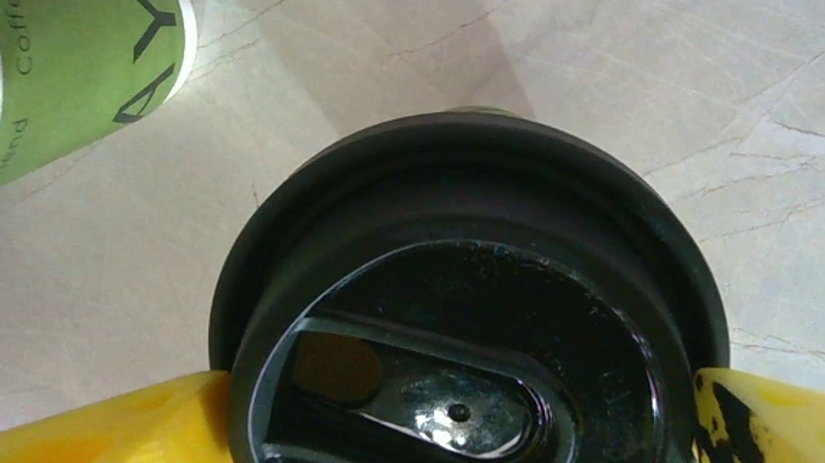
Question: What's the fingertip-to-target distance if the target is the black lid at (467,329) (mm)?
Answer: 16 mm

